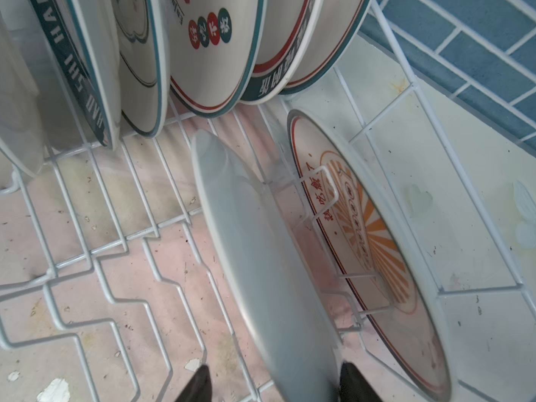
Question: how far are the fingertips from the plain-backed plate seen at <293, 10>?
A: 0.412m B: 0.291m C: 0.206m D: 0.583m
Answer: C

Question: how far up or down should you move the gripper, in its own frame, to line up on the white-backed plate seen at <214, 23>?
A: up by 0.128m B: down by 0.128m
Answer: A

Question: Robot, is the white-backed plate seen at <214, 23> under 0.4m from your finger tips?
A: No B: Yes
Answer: B

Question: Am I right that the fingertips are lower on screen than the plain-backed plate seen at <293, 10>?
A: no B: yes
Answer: B

